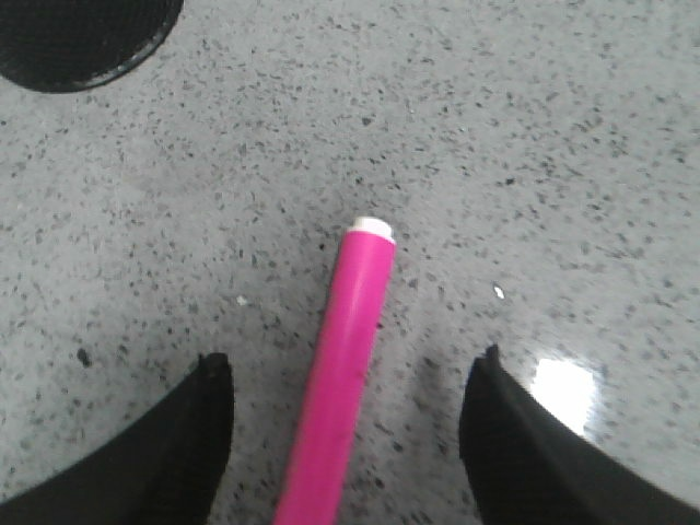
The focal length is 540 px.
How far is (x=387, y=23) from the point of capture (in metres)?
0.191

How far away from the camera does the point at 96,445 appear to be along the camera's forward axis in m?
0.161

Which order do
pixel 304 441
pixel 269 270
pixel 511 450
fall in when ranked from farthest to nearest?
pixel 269 270 → pixel 304 441 → pixel 511 450

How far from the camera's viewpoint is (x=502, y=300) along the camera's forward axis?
16.0 cm

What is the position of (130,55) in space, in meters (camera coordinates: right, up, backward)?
(-0.077, 0.065, -0.190)

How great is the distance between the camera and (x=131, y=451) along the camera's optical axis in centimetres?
7.5

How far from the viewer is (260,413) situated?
0.522ft

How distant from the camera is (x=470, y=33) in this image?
18.6cm

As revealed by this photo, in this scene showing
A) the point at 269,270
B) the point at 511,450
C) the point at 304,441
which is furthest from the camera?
the point at 269,270

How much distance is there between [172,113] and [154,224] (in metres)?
0.041

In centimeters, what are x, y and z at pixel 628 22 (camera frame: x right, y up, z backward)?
(9.2, 7.2, -18.1)

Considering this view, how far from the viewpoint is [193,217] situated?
0.585ft

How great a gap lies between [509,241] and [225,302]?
0.090 meters

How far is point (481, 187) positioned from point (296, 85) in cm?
7.3

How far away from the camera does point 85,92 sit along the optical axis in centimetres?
19.5

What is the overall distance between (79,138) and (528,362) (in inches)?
6.55

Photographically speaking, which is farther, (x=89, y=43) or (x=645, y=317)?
(x=89, y=43)

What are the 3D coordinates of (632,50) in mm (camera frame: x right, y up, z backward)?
(92, 62, -178)

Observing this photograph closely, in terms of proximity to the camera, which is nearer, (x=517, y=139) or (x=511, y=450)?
(x=511, y=450)

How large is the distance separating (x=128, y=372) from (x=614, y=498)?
0.141 metres

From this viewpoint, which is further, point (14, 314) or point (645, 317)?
point (14, 314)

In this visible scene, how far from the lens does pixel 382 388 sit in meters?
0.157

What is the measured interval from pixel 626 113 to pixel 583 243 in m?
0.046
